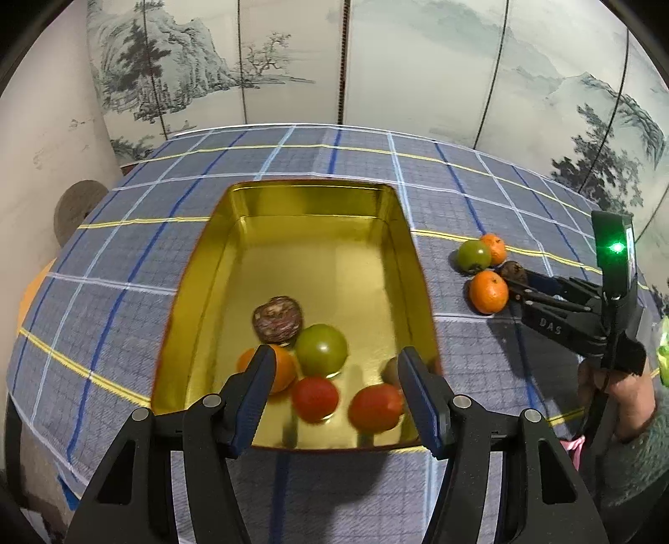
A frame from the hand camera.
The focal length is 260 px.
- What's the depth of the point at (509, 301) in this frame?
[A] 11.8 cm
[B] 22.6 cm
- B
- Answer this for the image: the folding screen at (293, 63) closer to the camera than the point at (199, 212)?
[A] Yes
[B] No
- B
- I'd like to know which is nearer the camera: the point at (297, 402) or the point at (452, 237).
[A] the point at (297, 402)
[B] the point at (452, 237)
- A
- Range to the point at (492, 285)?
[A] 12.9 cm
[B] 8.4 cm
[C] 5.5 cm
[D] 19.8 cm
- D
- What depth does the camera see the point at (340, 498) at?
[A] 12.5 cm
[B] 20.1 cm
[C] 32.2 cm
- A
